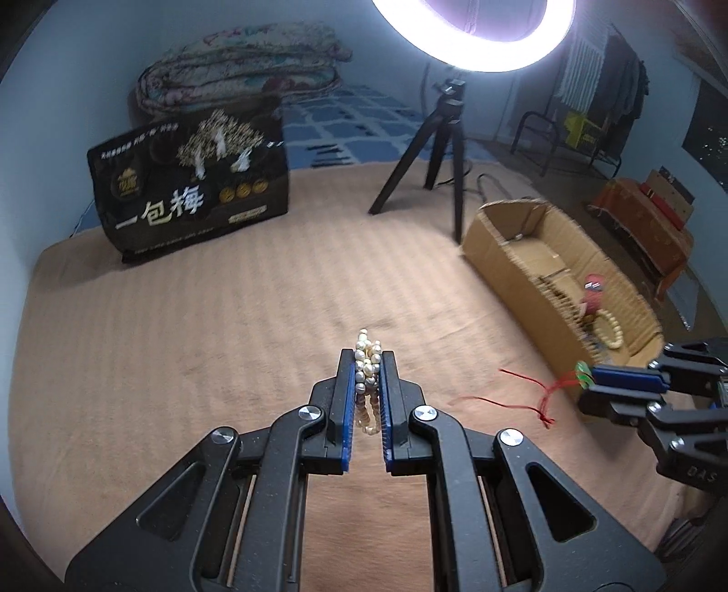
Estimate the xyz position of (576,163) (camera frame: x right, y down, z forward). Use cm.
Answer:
(203.2, -118.1, 192.5)

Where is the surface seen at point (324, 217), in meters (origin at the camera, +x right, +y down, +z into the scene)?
(-0.051, -0.088, 0.344)

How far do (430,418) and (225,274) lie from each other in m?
0.258

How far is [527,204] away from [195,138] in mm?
410

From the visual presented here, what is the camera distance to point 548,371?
0.225m

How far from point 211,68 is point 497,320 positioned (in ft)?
3.289

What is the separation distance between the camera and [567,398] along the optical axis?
0.676 feet

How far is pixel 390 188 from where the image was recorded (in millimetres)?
346

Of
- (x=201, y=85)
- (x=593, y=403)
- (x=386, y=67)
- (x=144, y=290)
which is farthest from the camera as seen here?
(x=386, y=67)

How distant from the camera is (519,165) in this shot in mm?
1517

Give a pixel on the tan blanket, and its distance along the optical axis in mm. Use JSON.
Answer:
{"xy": [182, 341], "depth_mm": 211}

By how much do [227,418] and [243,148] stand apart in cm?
26.7

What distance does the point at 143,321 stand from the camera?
214 millimetres

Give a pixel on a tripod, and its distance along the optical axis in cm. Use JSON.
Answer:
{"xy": [457, 167], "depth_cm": 30.1}

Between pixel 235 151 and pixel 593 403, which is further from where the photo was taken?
pixel 235 151

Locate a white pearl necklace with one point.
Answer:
(366, 353)

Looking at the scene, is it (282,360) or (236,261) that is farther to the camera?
(236,261)

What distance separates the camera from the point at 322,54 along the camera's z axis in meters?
0.690

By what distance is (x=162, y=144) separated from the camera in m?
0.208

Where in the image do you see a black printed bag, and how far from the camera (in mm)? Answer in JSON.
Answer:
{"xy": [191, 196], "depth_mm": 255}

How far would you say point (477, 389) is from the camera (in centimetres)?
21.4
